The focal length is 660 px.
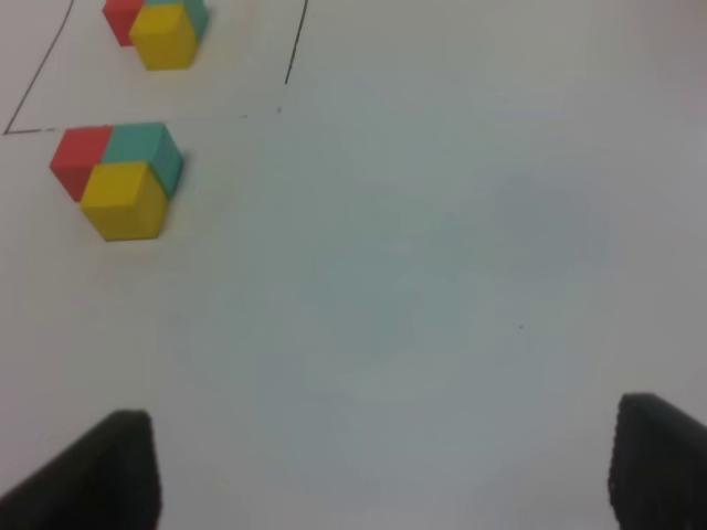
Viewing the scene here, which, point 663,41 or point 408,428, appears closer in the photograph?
point 408,428

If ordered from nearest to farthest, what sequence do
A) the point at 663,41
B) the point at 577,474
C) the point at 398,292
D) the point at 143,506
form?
the point at 143,506 → the point at 577,474 → the point at 398,292 → the point at 663,41

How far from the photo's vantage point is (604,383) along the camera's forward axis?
37.4 centimetres

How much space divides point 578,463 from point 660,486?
0.264 meters

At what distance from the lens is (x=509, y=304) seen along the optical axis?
0.415 meters

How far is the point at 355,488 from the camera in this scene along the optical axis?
36.0cm

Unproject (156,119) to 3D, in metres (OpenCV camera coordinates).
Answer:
(-0.168, -0.129, 0.578)

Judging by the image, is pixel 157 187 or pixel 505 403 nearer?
pixel 505 403

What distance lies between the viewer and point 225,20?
65.6cm

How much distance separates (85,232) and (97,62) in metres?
0.223

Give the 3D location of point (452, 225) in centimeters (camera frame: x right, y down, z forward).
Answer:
(7.0, -3.0, 45.9)

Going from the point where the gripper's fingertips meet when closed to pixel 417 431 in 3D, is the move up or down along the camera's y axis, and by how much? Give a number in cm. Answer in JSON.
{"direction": "down", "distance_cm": 6.0}

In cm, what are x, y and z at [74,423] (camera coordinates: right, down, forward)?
(-16.9, 9.4, 41.0)

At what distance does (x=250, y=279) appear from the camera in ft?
1.498

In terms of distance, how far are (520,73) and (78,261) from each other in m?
0.373

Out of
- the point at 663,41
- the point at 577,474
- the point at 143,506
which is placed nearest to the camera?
the point at 143,506

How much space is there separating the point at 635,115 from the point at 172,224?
0.352 meters

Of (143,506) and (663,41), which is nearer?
(143,506)

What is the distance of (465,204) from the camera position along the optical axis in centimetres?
46.8

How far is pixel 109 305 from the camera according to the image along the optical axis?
46.1 centimetres

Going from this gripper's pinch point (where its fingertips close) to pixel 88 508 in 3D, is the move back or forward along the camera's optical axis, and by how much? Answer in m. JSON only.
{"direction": "back", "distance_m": 0.025}

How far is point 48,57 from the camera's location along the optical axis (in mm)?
663

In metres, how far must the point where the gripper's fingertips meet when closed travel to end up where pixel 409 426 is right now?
0.264

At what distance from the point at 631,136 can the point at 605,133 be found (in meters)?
0.017

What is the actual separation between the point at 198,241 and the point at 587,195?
0.275 metres

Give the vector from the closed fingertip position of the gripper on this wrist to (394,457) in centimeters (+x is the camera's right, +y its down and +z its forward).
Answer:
(1.9, 7.3, 24.7)

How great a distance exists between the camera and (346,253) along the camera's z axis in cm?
45.8
